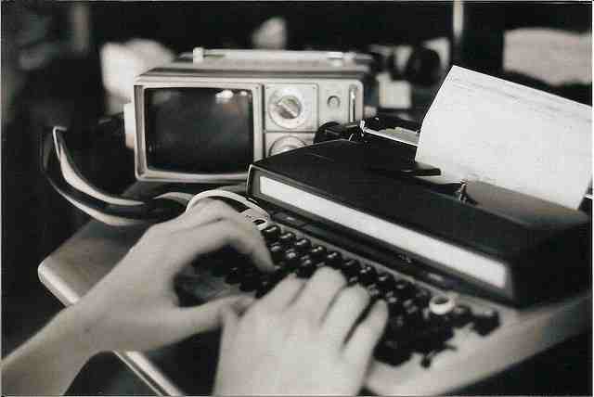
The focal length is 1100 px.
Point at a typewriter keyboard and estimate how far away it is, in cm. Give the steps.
Pixel: (400, 294)
Opposite edges: (219, 252), (486, 333)
Size in pixels = √((486 - 219)² + (333 - 252)²) = 279 px
Real size ≈ 26.1 cm
Distance from the camera = focal length · real size / size in pixels = 1100 · 26.1 / 279 = 102.9 cm
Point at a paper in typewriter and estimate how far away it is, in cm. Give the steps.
Pixel: (509, 136)
Opposite edges: (427, 112), (590, 164)
Size in pixels = √((590 - 427)² + (164 - 112)²) = 171 px
Real size ≈ 18.4 cm
Distance from the camera = focal length · real size / size in pixels = 1100 · 18.4 / 171 = 118.4 cm
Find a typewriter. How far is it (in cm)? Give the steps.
Pixel: (417, 260)
Opposite edges: (247, 193), (589, 313)
Size in pixels = √((589 - 247)² + (313 - 193)²) = 362 px
Real size ≈ 34.7 cm
Distance from the camera = focal length · real size / size in pixels = 1100 · 34.7 / 362 = 105.4 cm
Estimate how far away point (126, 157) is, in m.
1.621
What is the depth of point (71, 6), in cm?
172.8
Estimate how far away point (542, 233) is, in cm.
102.8
